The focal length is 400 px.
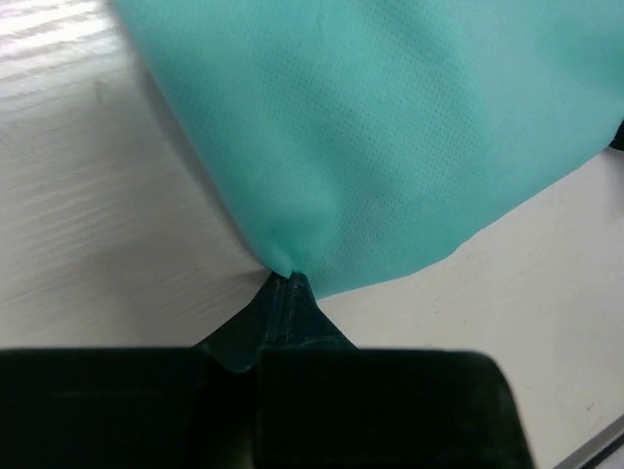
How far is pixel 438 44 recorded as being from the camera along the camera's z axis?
130mm

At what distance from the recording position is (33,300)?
0.12m

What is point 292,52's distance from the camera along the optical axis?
11.6 centimetres

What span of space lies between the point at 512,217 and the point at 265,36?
0.489 feet

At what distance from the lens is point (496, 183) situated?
0.529ft

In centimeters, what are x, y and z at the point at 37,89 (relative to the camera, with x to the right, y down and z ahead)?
(-7.2, -3.8, 10.2)

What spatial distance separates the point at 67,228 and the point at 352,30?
0.10 metres

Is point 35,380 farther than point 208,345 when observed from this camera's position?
No

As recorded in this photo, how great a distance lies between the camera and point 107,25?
0.341 ft

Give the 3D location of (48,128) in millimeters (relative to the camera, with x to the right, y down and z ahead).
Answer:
(-72, -29, 106)

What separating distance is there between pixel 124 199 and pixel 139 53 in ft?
0.14

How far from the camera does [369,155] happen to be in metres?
0.14

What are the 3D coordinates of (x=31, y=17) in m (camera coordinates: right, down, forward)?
(-0.070, -0.054, 0.097)

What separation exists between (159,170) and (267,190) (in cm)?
3.4

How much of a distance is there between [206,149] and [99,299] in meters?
0.06

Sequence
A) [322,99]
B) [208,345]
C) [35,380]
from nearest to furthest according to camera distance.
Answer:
1. [35,380]
2. [208,345]
3. [322,99]

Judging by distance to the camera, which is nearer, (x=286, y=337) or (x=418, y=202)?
(x=286, y=337)

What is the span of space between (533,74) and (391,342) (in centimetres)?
12.9

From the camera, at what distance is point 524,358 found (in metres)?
0.25

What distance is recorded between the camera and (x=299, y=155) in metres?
0.13

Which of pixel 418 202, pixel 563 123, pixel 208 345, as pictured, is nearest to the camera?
pixel 208 345

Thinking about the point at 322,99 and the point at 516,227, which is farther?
the point at 516,227

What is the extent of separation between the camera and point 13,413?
3.1 centimetres
